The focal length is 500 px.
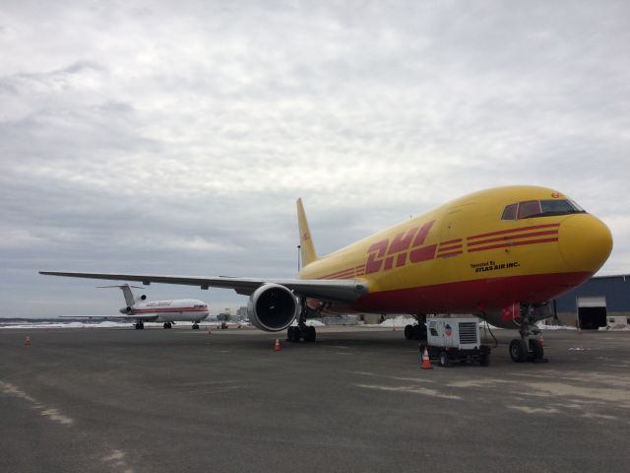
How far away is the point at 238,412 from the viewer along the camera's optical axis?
6578mm

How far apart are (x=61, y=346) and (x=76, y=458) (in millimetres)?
19032

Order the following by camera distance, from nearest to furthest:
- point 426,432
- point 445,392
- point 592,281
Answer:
point 426,432 < point 445,392 < point 592,281

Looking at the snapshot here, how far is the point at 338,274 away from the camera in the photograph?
22359 mm

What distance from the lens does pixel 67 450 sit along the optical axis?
4824mm

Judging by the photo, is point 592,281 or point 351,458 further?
point 592,281

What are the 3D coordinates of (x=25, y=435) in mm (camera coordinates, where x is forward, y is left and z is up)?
(5496, 3204, -2192)

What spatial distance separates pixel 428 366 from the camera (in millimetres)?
11156

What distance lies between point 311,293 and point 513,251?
981cm

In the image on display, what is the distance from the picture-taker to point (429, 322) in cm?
1277

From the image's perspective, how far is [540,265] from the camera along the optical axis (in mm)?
11250

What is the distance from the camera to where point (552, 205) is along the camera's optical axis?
1181 centimetres

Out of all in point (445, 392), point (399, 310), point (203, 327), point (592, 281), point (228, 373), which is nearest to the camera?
point (445, 392)

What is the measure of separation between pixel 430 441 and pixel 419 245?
418 inches

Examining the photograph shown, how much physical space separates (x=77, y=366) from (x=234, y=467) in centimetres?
1022

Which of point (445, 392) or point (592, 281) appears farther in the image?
point (592, 281)

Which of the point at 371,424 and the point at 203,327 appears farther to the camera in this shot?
the point at 203,327

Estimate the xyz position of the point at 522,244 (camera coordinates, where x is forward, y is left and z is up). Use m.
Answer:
(11.66, -4.86, -0.20)

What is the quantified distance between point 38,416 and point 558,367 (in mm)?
10316

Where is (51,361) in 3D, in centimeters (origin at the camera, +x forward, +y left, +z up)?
(1445, 765, -362)

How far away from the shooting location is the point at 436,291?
14.4 meters

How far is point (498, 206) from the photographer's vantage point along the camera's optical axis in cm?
1270

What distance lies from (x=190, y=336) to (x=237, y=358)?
17904mm
